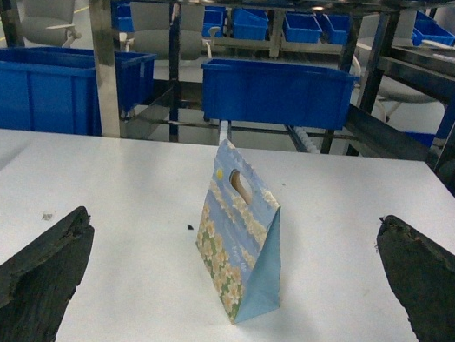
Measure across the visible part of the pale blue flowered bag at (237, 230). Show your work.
Real size ~ 17.8 cm
Opposite edges: (236, 149), (239, 321)
Size in pixels = sqrt((239 - 236)**2 + (321 - 149)**2) = 172 px
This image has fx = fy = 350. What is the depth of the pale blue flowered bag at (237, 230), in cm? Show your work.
Distance = focal length * real size / size in pixels = 350 * 17.8 / 172 = 36.2 cm
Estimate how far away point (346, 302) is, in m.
0.39
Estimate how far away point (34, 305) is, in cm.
7.2
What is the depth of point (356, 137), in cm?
105.0
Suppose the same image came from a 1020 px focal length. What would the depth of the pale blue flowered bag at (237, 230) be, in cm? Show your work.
Distance = focal length * real size / size in pixels = 1020 * 17.8 / 172 = 105.6 cm
